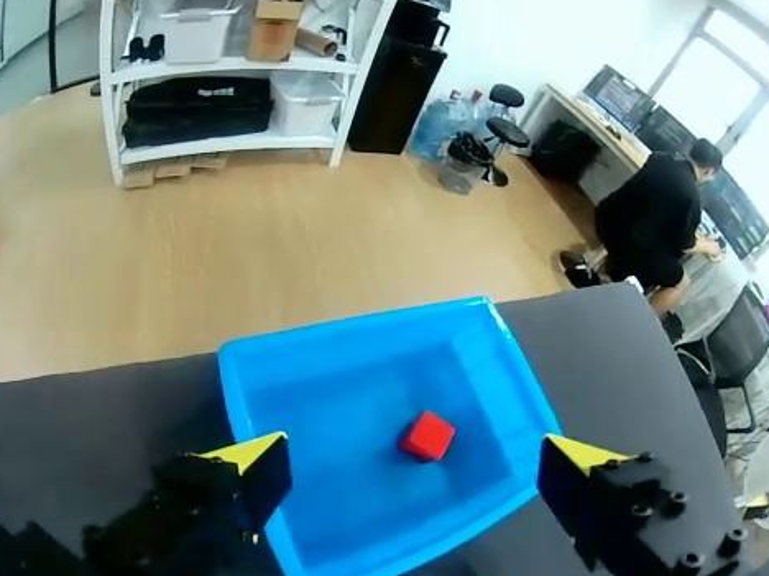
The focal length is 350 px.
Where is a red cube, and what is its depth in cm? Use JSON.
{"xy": [428, 437], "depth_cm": 25.0}
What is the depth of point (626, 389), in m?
0.423
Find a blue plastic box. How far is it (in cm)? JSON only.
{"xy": [370, 511], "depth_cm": 23.1}
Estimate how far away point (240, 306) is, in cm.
104.4
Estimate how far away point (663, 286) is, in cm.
148.4
